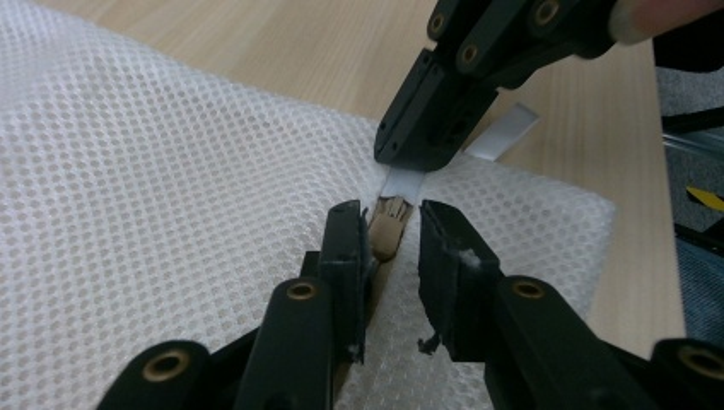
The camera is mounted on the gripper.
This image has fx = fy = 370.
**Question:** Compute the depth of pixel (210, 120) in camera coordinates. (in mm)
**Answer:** 145 millimetres

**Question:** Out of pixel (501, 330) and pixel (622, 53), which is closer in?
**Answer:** Pixel (501, 330)

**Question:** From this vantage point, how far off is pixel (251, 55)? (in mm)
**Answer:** 170 millimetres

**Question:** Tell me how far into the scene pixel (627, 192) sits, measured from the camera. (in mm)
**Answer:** 150 millimetres

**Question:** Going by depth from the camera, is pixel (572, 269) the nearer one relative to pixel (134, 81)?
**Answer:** Yes

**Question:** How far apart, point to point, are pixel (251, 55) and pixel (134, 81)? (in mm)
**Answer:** 50 millimetres

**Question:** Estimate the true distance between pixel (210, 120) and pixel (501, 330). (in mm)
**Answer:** 129 millimetres

